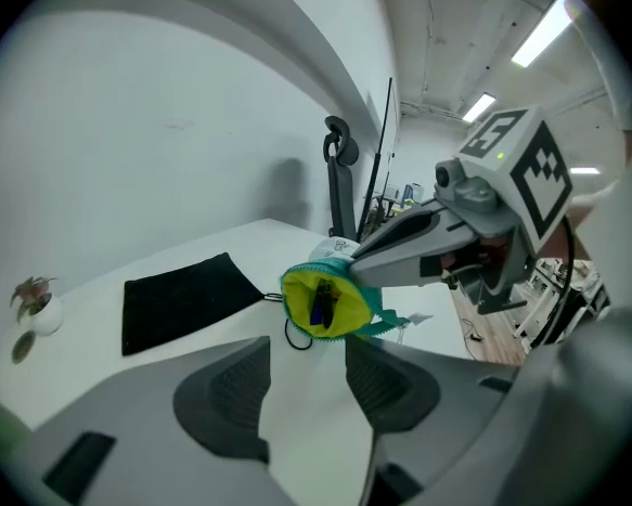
- range to the point at (x=340, y=205): 522 millimetres
- camera range to the point at (x=321, y=117): 776 millimetres
- the point at (x=275, y=310) or the point at (x=321, y=375) in front: the point at (x=321, y=375)
- est. distance the point at (x=321, y=117) to the point at (x=195, y=309): 1052 millimetres
- far object the point at (x=330, y=279) vs the point at (x=195, y=309): the point at (x=195, y=309)
- distance from camera to the point at (x=436, y=247): 96 millimetres
